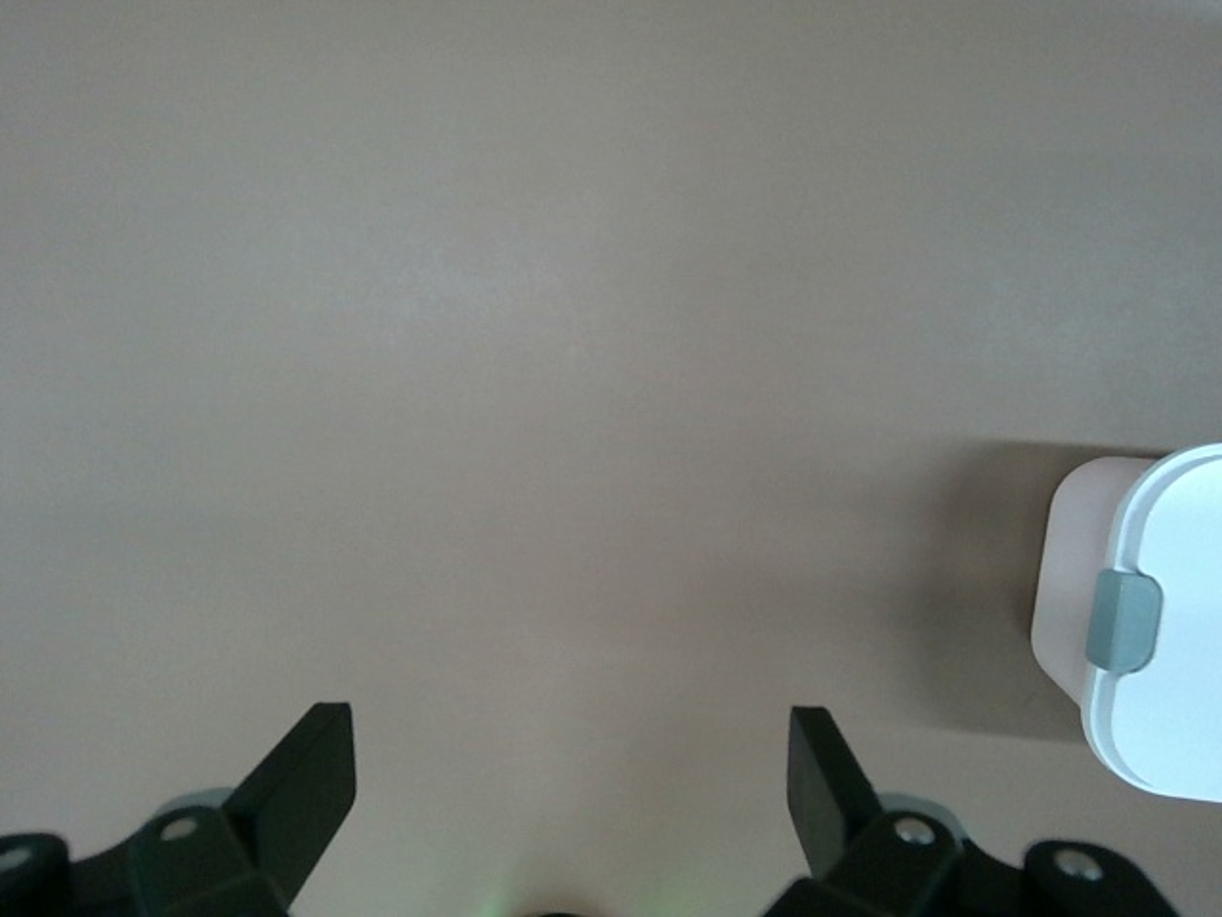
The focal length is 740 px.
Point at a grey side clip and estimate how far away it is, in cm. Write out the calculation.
Pixel: (1121, 623)
Endpoints: (1116, 675), (1132, 571)
Span in the image = √((1132 − 1116)² + (675 − 571)²) = 105 px
Actual span ≈ 6.8 cm
Distance from the camera = focal length × actual span / span in the image = 740 × 6.8 / 105 = 47.9 cm
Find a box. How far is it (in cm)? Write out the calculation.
Pixel: (1148, 650)
Endpoints: (1126, 459), (1126, 780)
Span in the image = 780 − 459 = 321 px
Actual span ≈ 21.7 cm
Distance from the camera = focal length × actual span / span in the image = 740 × 21.7 / 321 = 50.0 cm
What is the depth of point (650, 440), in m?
0.632
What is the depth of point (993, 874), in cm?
10.2
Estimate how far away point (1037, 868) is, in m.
0.095
